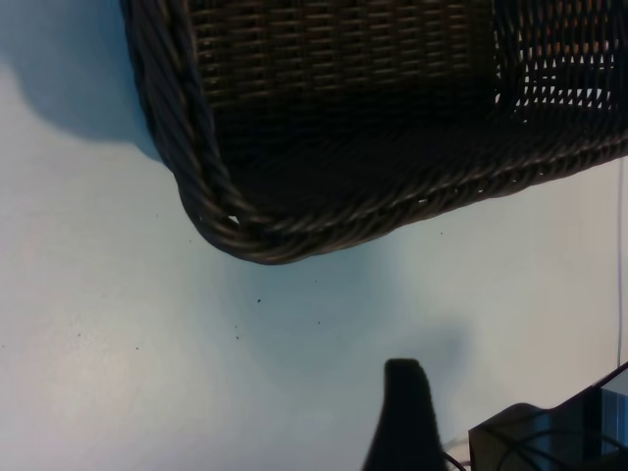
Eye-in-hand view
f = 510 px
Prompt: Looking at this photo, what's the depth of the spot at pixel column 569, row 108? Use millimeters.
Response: ~195 mm

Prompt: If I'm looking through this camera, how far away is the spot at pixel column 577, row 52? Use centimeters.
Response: ~19.5 cm

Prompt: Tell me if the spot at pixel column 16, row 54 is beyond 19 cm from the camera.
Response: no

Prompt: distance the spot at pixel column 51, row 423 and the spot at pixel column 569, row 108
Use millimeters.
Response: ~204 mm

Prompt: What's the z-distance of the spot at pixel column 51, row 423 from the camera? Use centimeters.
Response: ~14.2 cm

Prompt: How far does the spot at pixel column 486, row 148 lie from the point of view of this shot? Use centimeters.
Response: ~16.6 cm

